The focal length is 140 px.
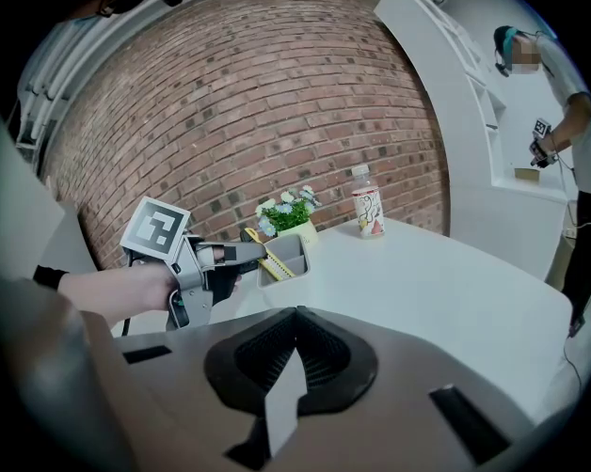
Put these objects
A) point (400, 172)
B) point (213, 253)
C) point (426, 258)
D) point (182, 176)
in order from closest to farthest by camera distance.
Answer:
point (213, 253) → point (426, 258) → point (182, 176) → point (400, 172)

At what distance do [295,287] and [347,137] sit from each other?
0.57 metres

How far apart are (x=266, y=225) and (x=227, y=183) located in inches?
10.22

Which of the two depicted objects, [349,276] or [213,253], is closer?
[213,253]

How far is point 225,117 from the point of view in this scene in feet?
1.32

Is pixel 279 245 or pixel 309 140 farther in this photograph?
pixel 309 140

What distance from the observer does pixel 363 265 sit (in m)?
0.26

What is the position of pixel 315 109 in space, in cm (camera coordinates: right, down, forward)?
(7.4, -47.6, 42.8)

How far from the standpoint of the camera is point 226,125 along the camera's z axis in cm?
41.2

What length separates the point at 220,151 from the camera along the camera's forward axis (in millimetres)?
438

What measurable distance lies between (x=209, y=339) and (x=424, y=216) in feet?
3.09

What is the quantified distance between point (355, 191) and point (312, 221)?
0.25m

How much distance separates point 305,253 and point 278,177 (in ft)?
1.17

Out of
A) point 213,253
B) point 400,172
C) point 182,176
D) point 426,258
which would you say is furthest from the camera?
point 400,172

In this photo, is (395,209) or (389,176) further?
(395,209)

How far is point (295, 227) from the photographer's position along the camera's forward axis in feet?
1.33

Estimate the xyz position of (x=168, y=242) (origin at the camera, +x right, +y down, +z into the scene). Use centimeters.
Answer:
(-13.5, 0.6, 12.3)

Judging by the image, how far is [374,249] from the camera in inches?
11.56

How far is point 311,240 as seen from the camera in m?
0.42

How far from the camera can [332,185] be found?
51.9cm

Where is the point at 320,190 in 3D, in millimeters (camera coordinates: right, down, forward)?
(94, -173, 519)

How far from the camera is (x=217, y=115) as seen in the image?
15.53 inches

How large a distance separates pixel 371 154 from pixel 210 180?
2.092 ft
